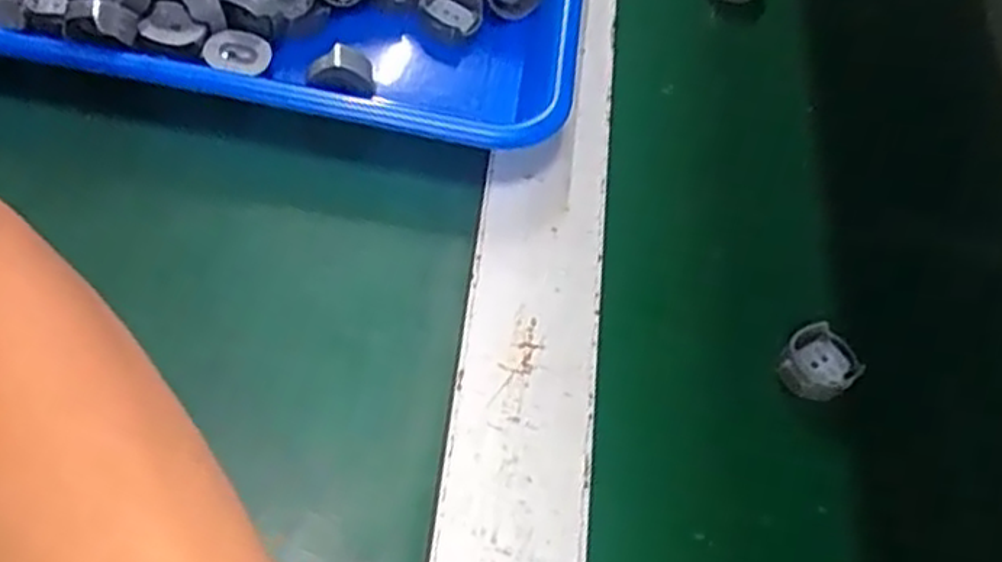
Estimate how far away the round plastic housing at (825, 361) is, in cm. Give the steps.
Edge pixels: (792, 334), (847, 390)
True size ~ 3.0 cm
Size in pixels = sqrt((847 - 792)**2 + (390 - 334)**2) = 78 px
Focal length ~ 930 px
Depth = focal length * true size / size in pixels = 930 * 3.0 / 78 = 35.8 cm
